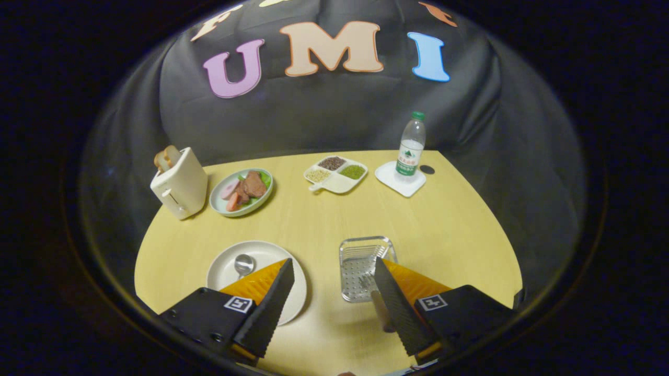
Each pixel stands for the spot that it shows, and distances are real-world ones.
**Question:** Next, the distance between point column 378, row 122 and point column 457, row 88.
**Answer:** 0.412 m

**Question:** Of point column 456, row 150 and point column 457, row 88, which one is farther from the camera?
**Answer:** Point column 456, row 150

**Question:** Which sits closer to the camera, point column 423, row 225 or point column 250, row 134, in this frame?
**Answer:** Point column 423, row 225

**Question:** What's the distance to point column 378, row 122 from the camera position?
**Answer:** 0.605 m

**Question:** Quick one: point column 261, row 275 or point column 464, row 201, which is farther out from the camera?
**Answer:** Point column 464, row 201

